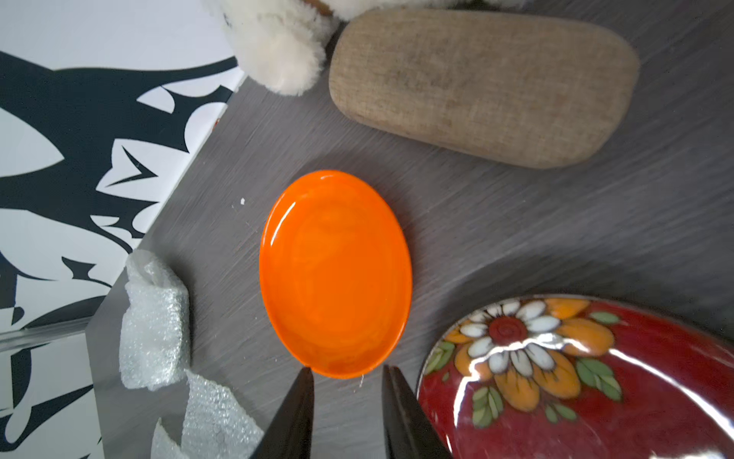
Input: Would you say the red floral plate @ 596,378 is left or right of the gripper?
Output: Right
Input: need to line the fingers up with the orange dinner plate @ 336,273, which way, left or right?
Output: Left
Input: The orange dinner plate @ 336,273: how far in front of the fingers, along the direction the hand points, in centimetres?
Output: ~11.7 centimetres
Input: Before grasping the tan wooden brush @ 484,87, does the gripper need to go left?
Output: No
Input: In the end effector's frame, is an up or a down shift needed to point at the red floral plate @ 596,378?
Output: Down
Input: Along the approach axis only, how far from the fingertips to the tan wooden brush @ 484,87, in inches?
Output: ~3.3 inches
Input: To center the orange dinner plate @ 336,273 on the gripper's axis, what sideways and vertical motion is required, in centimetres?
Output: Left: 2.1 centimetres, then down: 4.1 centimetres
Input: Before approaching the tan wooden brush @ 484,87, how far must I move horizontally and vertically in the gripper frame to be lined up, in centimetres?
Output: Right: 6.2 centimetres, then up: 9.0 centimetres
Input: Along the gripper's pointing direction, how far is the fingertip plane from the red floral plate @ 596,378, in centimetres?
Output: ~1.9 centimetres
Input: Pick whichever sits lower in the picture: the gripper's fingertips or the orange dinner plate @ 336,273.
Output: The gripper's fingertips
